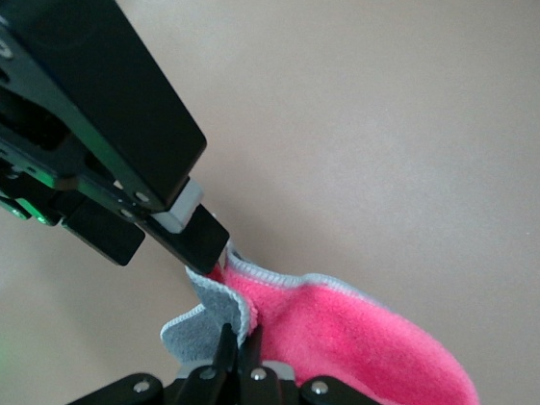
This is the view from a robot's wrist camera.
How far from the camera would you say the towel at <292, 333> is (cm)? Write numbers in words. sixteen centimetres
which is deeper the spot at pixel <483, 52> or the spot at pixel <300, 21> the spot at pixel <300, 21>
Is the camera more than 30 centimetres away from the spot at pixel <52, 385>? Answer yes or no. yes
